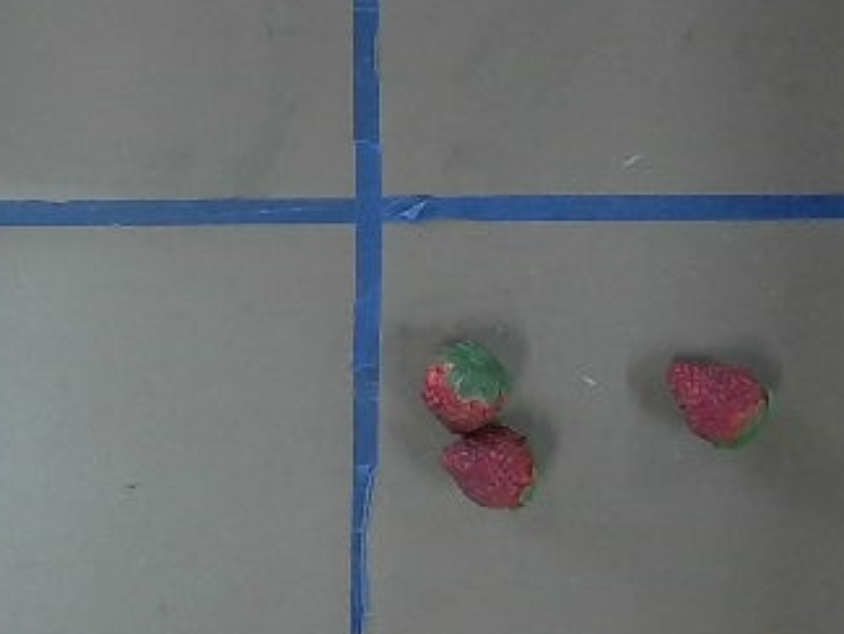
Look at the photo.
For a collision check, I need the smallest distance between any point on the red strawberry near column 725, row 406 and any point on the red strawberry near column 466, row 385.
68 mm
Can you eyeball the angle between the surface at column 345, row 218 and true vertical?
90°
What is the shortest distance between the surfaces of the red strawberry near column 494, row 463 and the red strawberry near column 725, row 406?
60 mm
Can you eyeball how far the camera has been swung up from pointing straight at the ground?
12°
